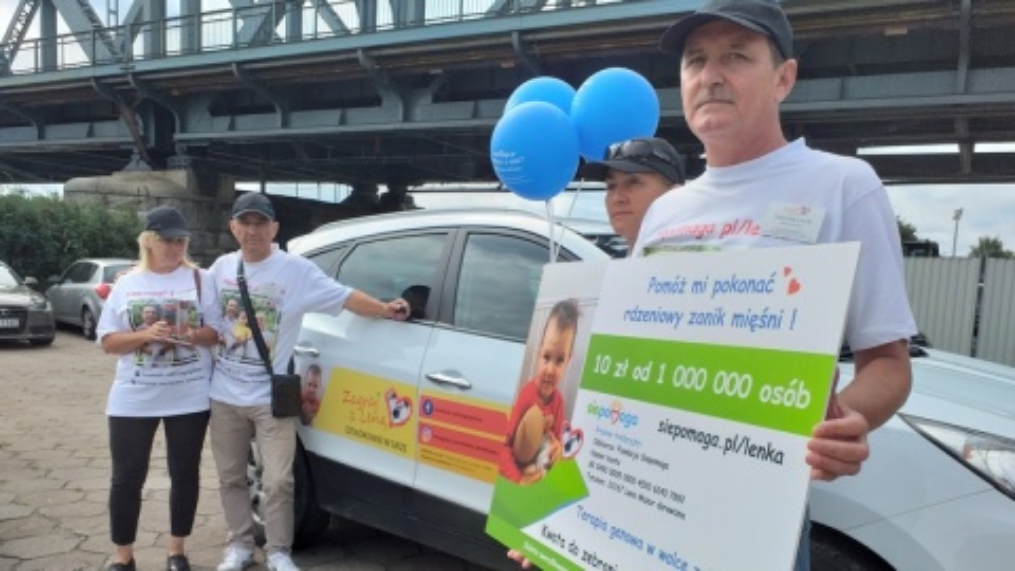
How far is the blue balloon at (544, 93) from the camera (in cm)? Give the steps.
Edge pixels: (510, 95), (574, 96)
Actual size ~ 29.2 cm
Size in the image = sqrt((574 - 510)**2 + (96 - 95)**2) = 64 px
Focal length ~ 750 px
Depth = focal length * actual size / size in the image = 750 * 29.2 / 64 = 342.2 cm
